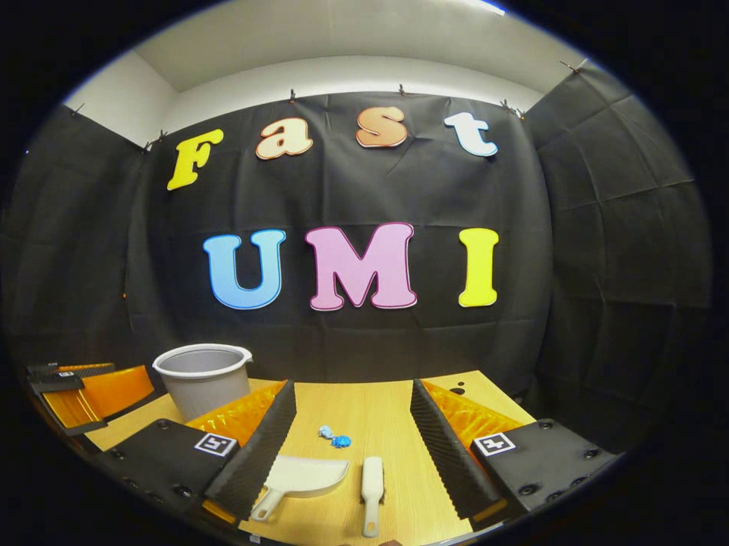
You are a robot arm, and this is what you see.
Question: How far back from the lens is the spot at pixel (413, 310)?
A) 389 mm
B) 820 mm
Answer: B

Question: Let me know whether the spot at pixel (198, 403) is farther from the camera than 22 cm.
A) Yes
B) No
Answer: A

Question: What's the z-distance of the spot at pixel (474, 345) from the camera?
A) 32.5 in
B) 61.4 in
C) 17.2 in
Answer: A

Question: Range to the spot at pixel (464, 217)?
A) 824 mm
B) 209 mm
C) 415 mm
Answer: A

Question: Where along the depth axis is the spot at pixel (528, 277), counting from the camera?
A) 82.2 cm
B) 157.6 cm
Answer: A

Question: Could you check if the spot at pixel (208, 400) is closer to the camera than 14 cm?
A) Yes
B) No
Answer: B

